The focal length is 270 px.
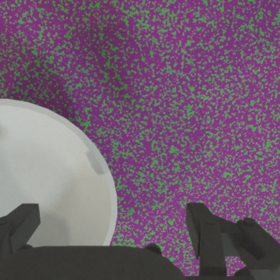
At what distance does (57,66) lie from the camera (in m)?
0.145

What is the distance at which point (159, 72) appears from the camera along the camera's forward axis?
148 millimetres

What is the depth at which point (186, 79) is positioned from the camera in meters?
0.149

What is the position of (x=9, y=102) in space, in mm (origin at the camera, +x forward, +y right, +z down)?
(123, -59, -17)

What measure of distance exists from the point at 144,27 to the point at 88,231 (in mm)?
115

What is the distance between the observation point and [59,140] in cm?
14.3

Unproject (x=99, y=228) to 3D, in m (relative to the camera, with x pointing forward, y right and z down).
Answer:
(0.144, -0.021, 0.047)

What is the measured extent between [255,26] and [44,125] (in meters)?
0.124

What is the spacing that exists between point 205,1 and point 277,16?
0.134 ft

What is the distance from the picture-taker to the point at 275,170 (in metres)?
0.162

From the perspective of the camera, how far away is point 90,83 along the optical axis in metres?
0.148

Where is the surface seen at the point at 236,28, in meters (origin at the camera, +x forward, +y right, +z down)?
(0.145, 0.052, -0.060)

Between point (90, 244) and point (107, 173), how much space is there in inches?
1.76

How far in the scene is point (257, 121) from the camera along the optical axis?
0.156 metres

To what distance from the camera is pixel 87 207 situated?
0.152m

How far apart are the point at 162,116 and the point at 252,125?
0.053 m

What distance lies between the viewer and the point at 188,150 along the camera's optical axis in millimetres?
157
